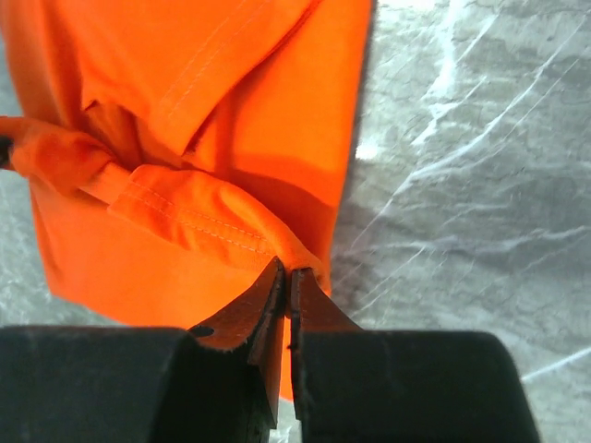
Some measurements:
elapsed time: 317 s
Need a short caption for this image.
A robot gripper handles crumpled fabric on a veined, marble-look surface.
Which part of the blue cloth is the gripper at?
The cloth is orange, not blue; it's at a folded, hemmed bit.
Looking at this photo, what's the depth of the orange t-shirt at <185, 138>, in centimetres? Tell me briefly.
Close to 16.8 cm.
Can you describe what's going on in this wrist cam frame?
A dark two-fingered gripper is at a bunched-up piece of bright orange fabric with stitched hems, and its tips look closed on a fold. The cloth lies on a shiny grey surface with white marble-like veins.
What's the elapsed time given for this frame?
The elapsed time is 317 s.
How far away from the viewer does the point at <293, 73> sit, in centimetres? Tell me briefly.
Depth: 15.0 cm.
